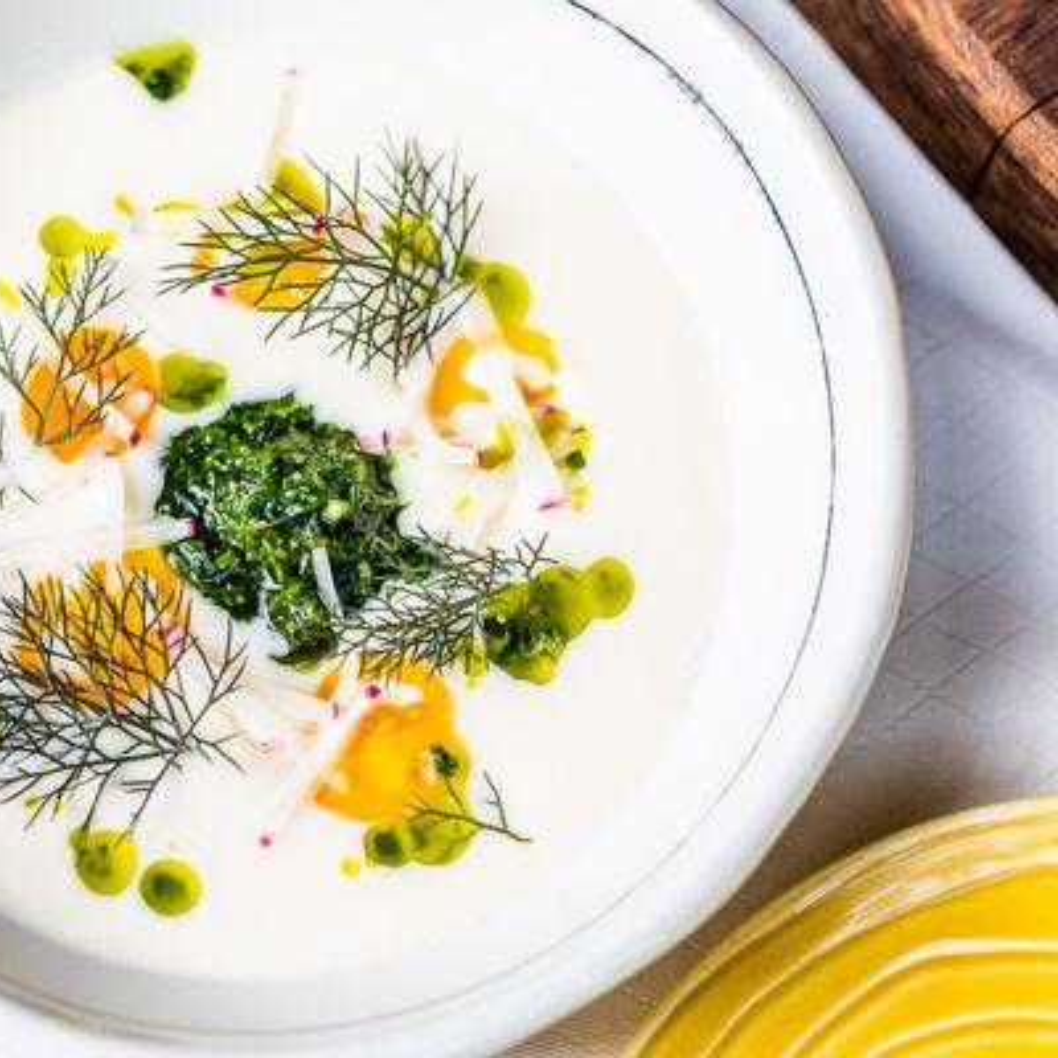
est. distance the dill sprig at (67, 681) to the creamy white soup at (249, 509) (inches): 1.7
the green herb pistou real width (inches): 1.7
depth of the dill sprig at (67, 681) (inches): 20.1
